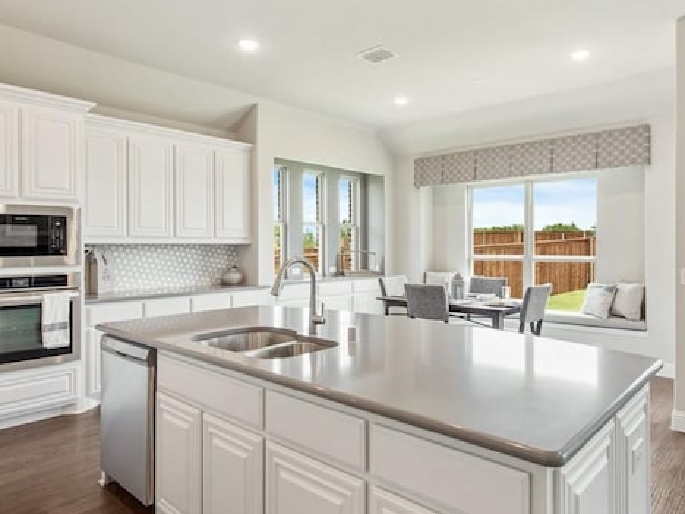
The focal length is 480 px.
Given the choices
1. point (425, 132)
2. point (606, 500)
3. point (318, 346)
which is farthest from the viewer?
point (425, 132)

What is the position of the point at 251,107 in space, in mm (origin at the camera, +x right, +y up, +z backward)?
(-979, 1632, -5418)

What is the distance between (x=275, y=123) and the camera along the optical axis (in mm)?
5585

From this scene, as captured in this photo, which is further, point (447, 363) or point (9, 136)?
point (9, 136)

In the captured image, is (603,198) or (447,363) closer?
(447,363)

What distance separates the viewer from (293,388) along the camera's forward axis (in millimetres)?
1590

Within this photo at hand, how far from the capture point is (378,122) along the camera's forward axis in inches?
249

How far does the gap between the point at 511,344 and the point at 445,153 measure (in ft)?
16.3

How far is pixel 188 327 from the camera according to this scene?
256 centimetres

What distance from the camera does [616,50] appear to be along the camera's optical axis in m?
3.76

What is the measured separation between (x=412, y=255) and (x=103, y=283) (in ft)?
12.9

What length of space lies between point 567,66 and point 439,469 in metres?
4.11

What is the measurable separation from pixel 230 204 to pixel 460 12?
10.1 feet

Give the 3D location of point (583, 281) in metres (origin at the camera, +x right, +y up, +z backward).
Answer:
(2.93, -0.30, -5.61)

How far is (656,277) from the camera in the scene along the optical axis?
4715 mm

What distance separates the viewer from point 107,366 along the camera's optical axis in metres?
2.64

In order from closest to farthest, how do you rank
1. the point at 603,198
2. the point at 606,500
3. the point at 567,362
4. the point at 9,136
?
the point at 606,500
the point at 567,362
the point at 9,136
the point at 603,198

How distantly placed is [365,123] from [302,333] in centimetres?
465

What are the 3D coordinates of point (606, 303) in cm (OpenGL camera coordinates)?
(295, -52, -512)

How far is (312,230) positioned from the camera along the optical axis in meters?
6.66

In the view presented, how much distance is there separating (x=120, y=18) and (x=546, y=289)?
418cm

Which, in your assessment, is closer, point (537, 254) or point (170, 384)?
point (170, 384)

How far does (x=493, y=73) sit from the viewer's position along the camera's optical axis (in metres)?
4.39
